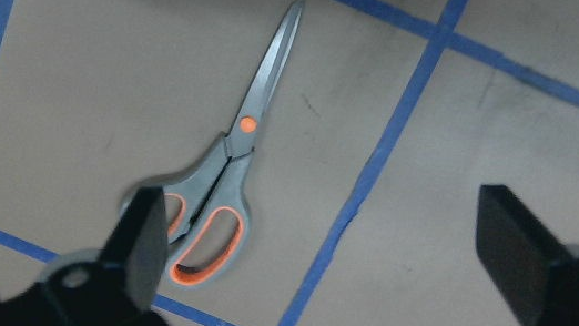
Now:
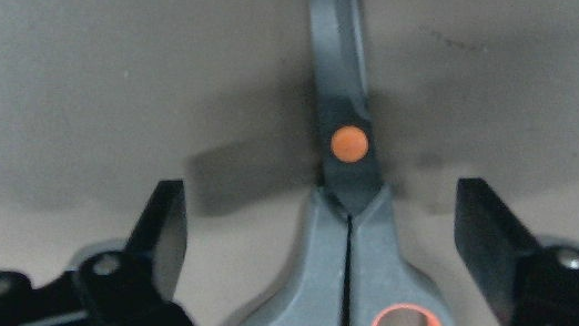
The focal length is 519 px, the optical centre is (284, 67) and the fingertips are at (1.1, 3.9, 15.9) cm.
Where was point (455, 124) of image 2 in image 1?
[295, 142]
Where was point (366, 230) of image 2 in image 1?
[235, 165]
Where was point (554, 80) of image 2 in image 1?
[343, 148]
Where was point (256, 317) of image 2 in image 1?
[164, 181]
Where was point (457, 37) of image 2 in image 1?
[314, 106]
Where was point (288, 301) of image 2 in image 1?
[183, 179]
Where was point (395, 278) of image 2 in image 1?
[234, 194]
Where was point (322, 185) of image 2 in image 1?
[227, 136]
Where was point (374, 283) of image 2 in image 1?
[225, 191]
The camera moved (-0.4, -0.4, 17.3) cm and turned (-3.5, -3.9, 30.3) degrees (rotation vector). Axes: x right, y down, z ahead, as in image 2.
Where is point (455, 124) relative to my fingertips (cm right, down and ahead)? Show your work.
Same point in image 1: (295, 142)
Lens distortion: small
With the camera's turn undone = (295, 142) rotated by (3.5, 3.9, -30.3) degrees = (357, 87)
Disparity in x = 357 - 455 = -98 px
Pixels from centre = 357 - 284 = 73 px
Depth = (focal length · move right - pixels from centre · move ahead) / disparity = (519 · (-0.4) - 73 · 17.3) / (-98) = (-207.6 - 1262.9) / (-98) = -1470.5 / (-98) = 15.0 cm
Right of the camera = (x - centre x) · depth / focal length = (455 - 284) · 15.0 / 519 = 4.9 cm
Down from the camera = (y - centre y) · depth / focal length = (124 - 67) · 15.0 / 519 = 1.6 cm
Offset = (right, down, depth) - fingertips = (4.9, 1.6, 15.0) - (1.1, 3.9, 15.9) = (3.8, -2.3, -0.9) cm
Would the fingertips close on that exact spot? no
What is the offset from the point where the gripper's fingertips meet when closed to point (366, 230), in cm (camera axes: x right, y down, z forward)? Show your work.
Same point in image 1: (235, 165)
Lens distortion: small
With the camera's turn undone = (235, 165) rotated by (3.5, 3.9, -30.3) degrees = (316, 136)
Disparity in y = 136 - 230 = -94 px
Pixels from centre = 136 - 67 = 69 px
Depth = (focal length · move down - pixels from centre · move ahead) / disparity = (519 · (-0.4) - 69 · 17.3) / (-94) = (-207.6 - 1193.7) / (-94) = -1401.3 / (-94) = 14.9 cm
Right of the camera = (x - centre x) · depth / focal length = (366 - 284) · 14.9 / 519 = 2.4 cm
Down from the camera = (y - centre y) · depth / focal length = (230 - 67) · 14.9 / 519 = 4.7 cm
Offset = (right, down, depth) - fingertips = (2.4, 4.7, 14.9) - (1.1, 3.9, 15.9) = (1.3, 0.8, -1.0) cm
Would the fingertips close on that exact spot? yes
